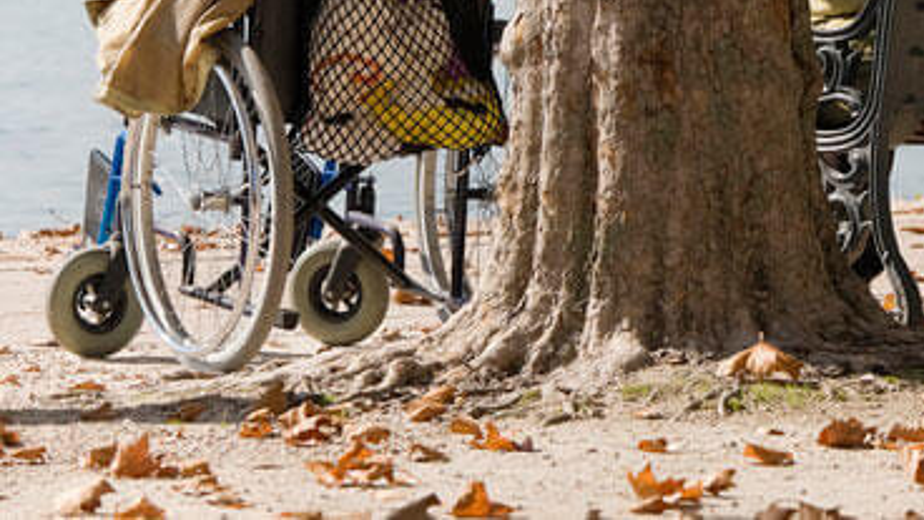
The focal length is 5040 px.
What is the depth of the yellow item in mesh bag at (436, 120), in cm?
1147.7
